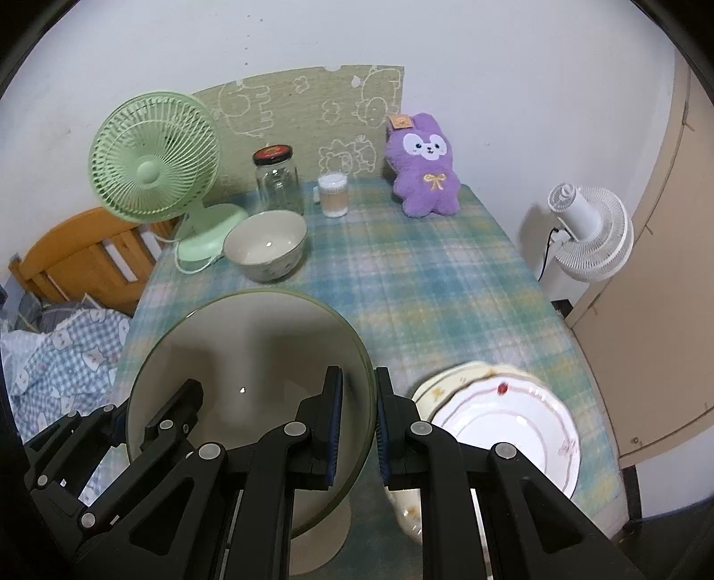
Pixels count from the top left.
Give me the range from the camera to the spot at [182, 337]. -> 135 millimetres
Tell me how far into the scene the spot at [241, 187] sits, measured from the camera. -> 556 millimetres
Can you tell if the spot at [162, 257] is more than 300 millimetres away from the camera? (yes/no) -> yes
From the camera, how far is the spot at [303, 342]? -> 145 millimetres
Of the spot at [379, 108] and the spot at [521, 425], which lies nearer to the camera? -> the spot at [521, 425]
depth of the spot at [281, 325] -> 148 millimetres
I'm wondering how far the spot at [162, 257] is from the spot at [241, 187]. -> 239 millimetres
